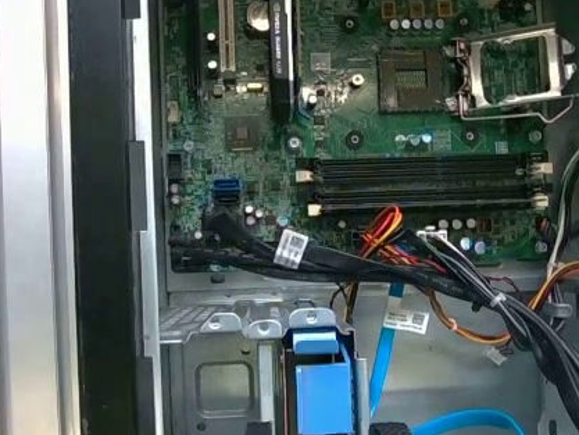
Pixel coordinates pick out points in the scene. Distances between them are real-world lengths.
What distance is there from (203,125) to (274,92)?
0.078 m

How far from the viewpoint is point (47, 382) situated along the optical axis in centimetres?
35.5

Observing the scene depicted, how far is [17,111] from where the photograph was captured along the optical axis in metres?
0.364

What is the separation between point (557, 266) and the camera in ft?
1.110

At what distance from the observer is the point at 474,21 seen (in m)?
0.361

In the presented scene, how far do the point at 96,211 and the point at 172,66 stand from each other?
189mm

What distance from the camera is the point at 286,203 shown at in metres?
0.349

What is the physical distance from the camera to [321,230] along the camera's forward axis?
34.8 centimetres

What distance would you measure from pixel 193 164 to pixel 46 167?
0.101 m

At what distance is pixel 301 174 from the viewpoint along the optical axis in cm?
33.3

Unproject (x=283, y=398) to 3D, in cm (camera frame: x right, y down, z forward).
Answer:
(-0.2, 6.9, 21.0)

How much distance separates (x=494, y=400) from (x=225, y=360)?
7.18 inches

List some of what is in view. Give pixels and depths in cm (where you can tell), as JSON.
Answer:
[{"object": "loose blue flat cable", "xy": [479, 417]}, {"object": "disk", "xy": [320, 400], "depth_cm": 20.5}]

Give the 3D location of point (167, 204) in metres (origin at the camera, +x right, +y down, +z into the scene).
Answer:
(-0.077, -0.008, 0.346)

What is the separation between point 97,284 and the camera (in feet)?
0.612
